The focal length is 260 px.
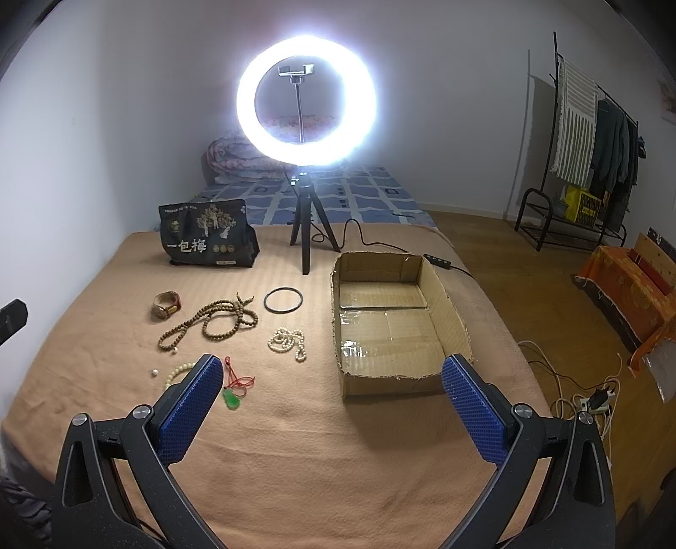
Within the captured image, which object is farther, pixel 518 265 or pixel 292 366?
pixel 518 265

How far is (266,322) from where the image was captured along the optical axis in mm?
414

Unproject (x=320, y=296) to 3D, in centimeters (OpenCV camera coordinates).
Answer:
(-2.1, 3.0, 47.1)

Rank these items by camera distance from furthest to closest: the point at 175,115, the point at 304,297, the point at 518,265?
1. the point at 518,265
2. the point at 175,115
3. the point at 304,297

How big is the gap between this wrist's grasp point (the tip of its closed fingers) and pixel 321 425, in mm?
198

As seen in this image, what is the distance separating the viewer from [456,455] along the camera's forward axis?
229 millimetres

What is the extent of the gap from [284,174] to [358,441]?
4.005 ft

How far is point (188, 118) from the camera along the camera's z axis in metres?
0.893

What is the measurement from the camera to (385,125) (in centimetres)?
146.9

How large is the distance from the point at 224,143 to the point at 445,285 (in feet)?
3.808

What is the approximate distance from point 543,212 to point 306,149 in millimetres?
1858

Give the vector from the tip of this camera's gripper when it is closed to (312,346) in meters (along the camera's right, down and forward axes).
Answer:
(-0.031, 0.061, 0.245)

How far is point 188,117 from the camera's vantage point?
2.930ft

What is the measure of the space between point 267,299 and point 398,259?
25.4 cm

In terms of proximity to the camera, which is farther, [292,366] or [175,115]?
[175,115]

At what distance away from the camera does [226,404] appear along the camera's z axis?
0.286m

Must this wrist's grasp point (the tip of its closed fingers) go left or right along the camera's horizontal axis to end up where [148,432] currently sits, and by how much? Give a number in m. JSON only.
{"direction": "left", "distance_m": 0.056}

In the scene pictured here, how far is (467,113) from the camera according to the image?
1.368 meters

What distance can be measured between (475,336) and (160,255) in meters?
0.749

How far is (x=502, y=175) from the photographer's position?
1620mm

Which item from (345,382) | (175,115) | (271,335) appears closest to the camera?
(345,382)

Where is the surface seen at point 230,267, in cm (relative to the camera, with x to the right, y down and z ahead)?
(-22.7, -2.8, 54.6)

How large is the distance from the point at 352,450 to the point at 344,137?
1.581 ft

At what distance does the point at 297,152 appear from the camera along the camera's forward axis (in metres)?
0.452

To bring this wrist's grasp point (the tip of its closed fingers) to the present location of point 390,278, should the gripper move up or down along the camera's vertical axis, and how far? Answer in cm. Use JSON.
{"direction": "up", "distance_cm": 4.1}

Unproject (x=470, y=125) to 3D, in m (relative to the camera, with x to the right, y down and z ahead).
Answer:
(0.979, -1.102, 1.420)

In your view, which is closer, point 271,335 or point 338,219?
point 271,335
